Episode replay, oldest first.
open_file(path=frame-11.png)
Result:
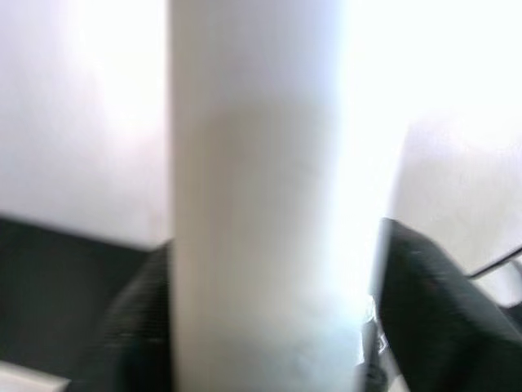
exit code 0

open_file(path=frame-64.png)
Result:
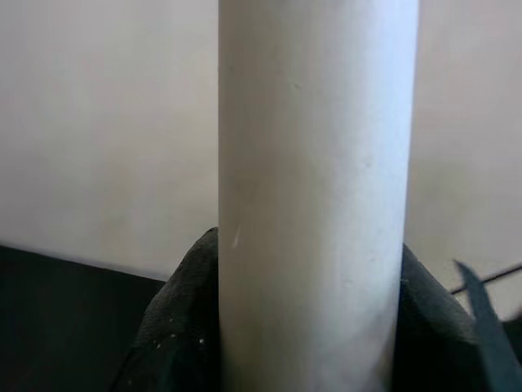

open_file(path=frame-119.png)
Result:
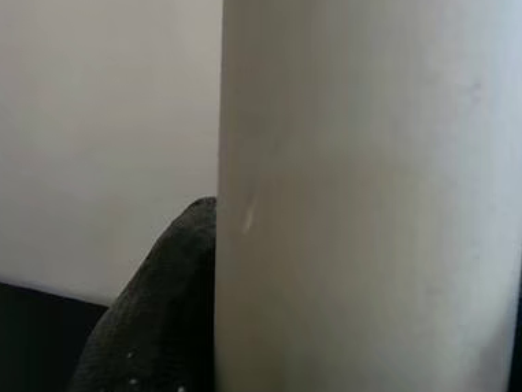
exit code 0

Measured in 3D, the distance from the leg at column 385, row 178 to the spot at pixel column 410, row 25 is 0.015 metres.
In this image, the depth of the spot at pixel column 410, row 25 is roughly 0.052 metres.
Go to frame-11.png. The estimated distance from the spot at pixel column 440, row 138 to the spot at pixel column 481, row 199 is 0.108 metres.
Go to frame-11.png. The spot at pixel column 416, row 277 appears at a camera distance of 0.067 metres.
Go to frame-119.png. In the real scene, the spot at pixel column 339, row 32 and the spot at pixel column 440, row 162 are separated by 0.016 metres, point to point.
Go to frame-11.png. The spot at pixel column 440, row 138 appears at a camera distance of 0.406 metres.
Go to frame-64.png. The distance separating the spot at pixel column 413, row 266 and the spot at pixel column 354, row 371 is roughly 0.025 metres.
